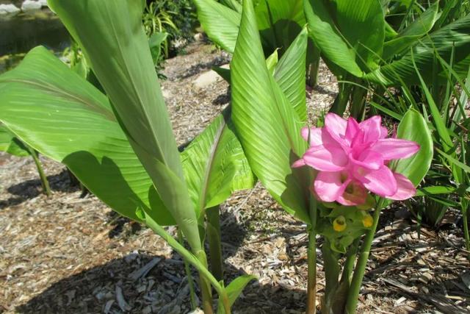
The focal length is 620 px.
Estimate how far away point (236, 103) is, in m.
0.62
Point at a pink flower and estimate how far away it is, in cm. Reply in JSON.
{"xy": [355, 160], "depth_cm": 54.3}
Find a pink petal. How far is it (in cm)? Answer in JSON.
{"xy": [326, 157], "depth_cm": 55.0}
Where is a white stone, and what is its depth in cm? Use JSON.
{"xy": [208, 78], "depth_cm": 189.2}
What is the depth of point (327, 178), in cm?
54.9
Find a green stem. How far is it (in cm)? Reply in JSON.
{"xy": [189, 275], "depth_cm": 68.7}
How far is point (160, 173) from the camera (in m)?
0.57
